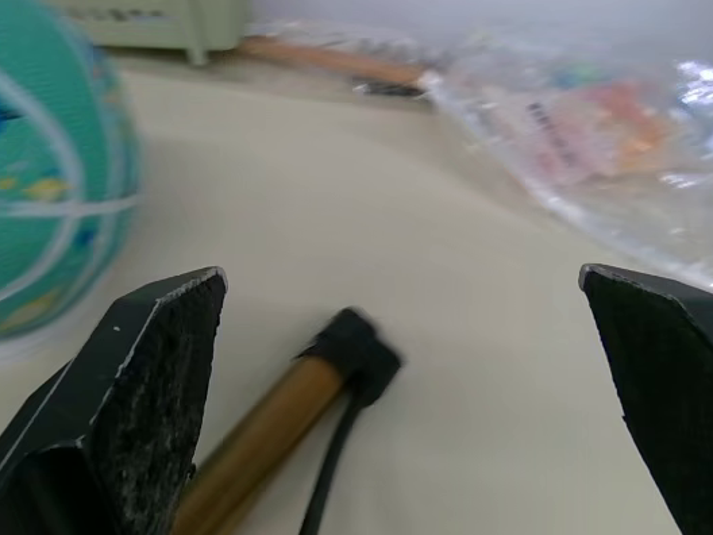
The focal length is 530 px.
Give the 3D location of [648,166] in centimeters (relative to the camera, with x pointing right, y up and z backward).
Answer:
(24.9, 8.6, -44.4)

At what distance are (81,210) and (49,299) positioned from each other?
43mm

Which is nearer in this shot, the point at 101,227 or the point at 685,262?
the point at 101,227

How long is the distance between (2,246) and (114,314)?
0.531 feet

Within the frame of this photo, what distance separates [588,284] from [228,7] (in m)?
0.46

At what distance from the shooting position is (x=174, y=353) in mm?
77

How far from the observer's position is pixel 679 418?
0.07 metres

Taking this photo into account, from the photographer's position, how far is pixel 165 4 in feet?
1.49

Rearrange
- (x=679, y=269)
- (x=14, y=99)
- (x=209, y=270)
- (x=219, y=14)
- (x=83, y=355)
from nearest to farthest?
(x=83, y=355) < (x=209, y=270) < (x=14, y=99) < (x=679, y=269) < (x=219, y=14)

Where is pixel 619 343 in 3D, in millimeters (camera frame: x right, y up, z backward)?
(44, -13, -89)

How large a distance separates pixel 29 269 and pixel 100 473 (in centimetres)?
18.1

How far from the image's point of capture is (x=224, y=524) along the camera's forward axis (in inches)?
7.71

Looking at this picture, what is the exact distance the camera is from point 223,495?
0.20 m

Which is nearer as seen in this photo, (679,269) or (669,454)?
(669,454)

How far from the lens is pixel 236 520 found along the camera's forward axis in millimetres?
200

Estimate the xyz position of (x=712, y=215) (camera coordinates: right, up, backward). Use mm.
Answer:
(283, 42, -415)

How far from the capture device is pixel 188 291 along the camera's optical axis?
0.273ft

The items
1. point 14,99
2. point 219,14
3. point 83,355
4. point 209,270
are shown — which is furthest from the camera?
point 219,14

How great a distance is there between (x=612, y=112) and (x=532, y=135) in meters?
0.10

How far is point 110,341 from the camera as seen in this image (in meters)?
0.07

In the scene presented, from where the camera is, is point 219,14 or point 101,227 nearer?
point 101,227

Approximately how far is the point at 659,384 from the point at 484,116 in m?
0.42

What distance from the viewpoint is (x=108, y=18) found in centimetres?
45.7
